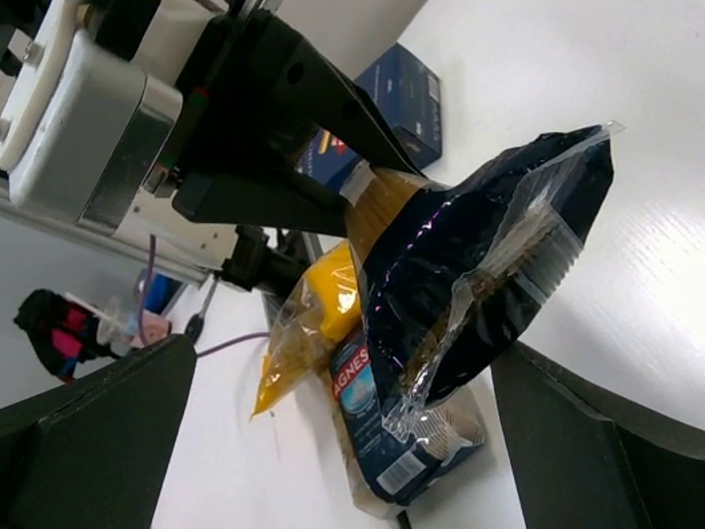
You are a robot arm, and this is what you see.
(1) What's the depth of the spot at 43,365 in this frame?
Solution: 2.314 m
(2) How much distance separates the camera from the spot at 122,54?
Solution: 0.118 m
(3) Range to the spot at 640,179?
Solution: 0.414 m
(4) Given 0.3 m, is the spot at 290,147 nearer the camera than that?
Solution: yes
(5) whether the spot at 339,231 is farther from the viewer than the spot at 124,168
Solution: yes
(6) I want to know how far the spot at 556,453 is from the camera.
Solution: 0.100 m
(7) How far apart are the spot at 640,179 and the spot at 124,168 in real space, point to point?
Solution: 0.407 m
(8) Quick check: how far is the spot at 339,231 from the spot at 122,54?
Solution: 0.117 m
